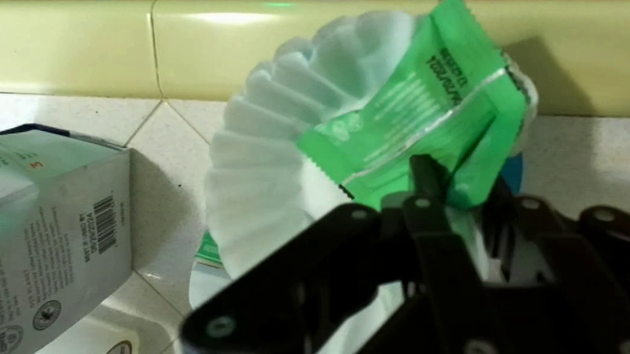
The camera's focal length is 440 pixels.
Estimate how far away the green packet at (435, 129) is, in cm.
15.5
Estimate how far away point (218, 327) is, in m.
0.082
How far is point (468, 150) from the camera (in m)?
0.156
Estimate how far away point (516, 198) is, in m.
0.131
